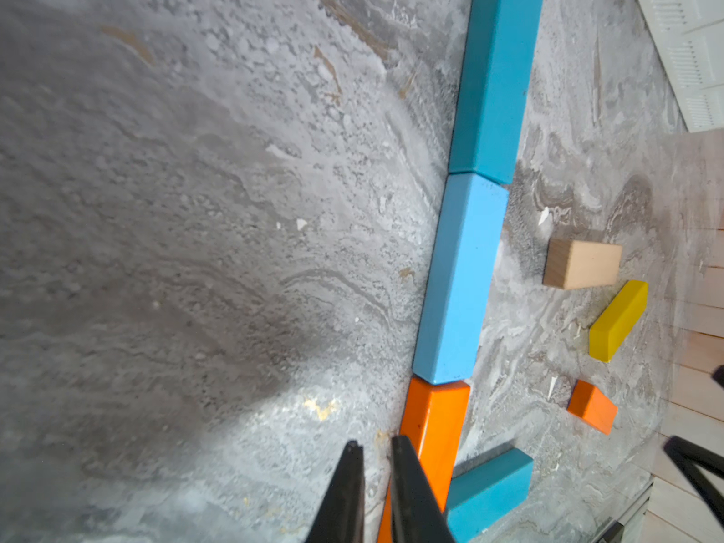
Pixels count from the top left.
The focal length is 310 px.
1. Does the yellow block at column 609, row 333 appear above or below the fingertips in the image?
above
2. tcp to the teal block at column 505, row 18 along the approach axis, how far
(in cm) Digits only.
8.7
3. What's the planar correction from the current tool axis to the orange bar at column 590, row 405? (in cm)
right 18.3, down 12.2
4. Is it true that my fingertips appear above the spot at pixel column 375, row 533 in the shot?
yes
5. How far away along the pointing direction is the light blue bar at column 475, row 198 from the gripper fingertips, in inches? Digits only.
2.6
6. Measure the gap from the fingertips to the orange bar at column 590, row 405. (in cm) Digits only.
25.2
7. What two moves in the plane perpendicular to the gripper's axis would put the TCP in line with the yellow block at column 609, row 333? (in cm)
right 19.5, down 6.8
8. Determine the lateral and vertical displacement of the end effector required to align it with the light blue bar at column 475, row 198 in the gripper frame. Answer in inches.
right 1.6, up 2.3
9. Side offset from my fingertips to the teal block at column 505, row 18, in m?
right 0.050
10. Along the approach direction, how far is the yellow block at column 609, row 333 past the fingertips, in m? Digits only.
0.147
